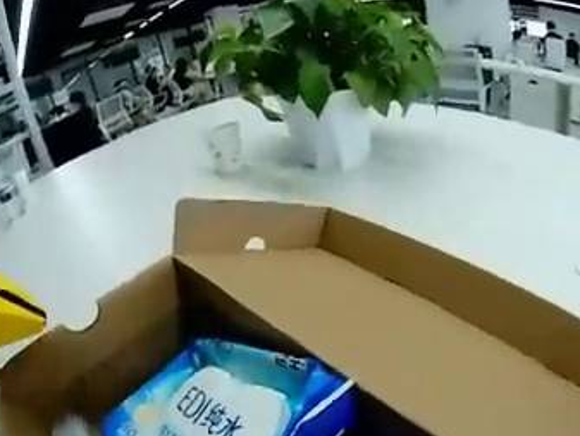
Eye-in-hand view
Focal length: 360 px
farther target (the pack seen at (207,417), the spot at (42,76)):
the spot at (42,76)
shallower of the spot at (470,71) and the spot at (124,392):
the spot at (124,392)
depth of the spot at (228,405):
141 millimeters
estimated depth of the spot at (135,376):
232 millimeters
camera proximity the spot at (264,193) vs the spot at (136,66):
the spot at (264,193)
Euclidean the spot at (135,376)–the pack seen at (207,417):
123 millimeters
